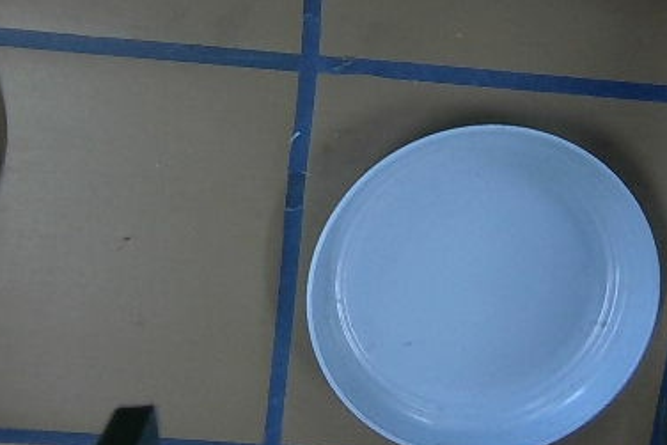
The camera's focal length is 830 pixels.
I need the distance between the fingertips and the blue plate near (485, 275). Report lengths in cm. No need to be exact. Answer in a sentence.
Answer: The distance separating the blue plate from the fingertips is 33 cm.
